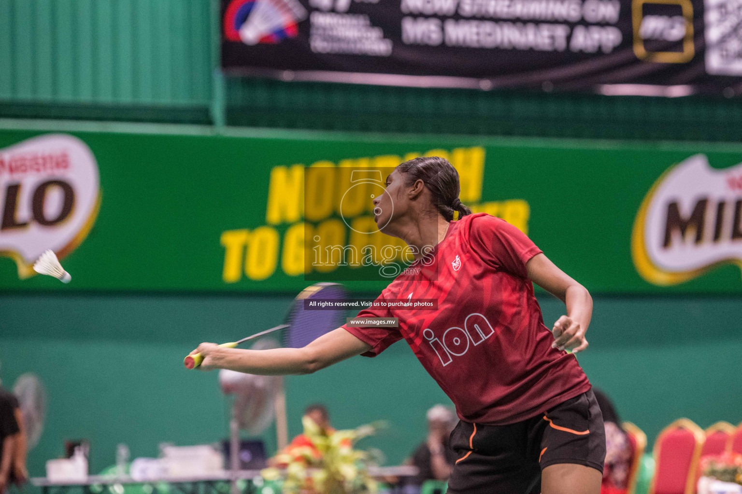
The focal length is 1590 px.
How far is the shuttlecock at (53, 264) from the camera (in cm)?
555.1
